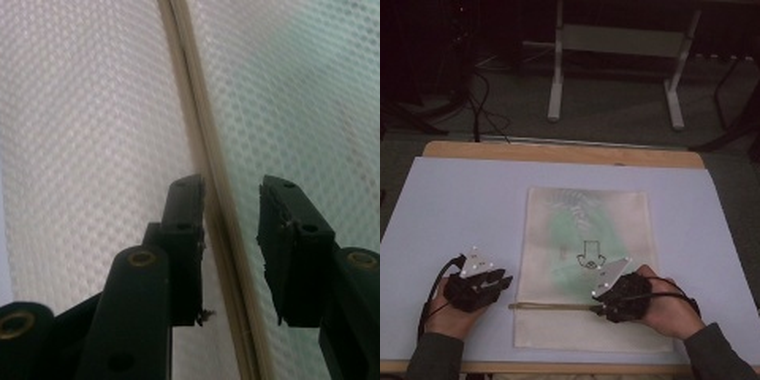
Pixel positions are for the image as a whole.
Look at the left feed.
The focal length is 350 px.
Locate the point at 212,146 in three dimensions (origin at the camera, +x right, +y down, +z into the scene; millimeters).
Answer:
(10, -18, 142)

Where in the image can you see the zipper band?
[195,95]

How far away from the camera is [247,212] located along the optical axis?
12.3 cm

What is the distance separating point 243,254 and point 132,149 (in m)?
0.062

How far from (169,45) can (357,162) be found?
9.6 centimetres

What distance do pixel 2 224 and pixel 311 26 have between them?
15.8 cm

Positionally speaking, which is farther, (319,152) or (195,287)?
(319,152)

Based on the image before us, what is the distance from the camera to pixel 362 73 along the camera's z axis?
149 millimetres

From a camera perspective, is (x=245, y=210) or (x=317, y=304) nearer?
(x=317, y=304)

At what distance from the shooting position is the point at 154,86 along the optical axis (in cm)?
15.1

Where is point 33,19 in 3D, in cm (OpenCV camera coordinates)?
(-7.0, -7.6, 15.4)

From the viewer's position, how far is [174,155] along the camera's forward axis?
0.145 meters

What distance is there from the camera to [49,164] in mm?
143

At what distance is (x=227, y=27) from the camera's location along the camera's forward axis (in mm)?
153

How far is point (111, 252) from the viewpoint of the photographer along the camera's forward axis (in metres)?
0.122

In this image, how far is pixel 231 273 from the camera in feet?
0.432

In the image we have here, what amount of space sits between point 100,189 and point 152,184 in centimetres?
2.1

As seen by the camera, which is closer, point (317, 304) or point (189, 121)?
point (317, 304)
